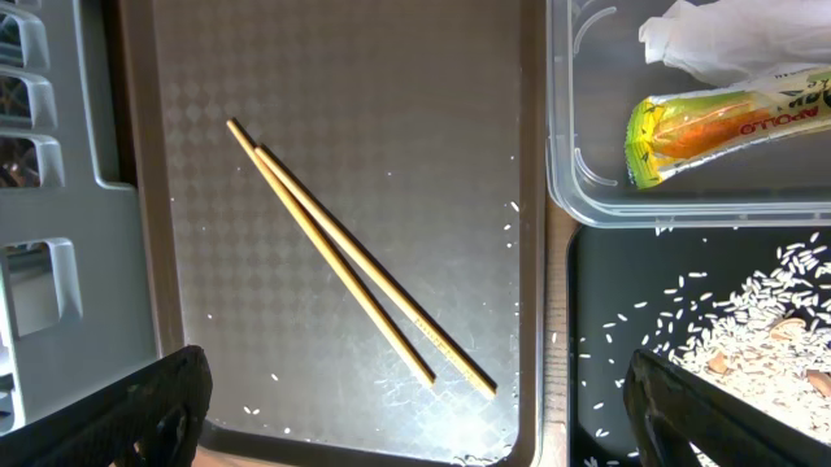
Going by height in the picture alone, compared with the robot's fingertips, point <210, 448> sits lower.
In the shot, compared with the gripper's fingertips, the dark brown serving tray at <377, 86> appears higher.
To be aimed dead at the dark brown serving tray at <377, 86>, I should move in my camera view up.
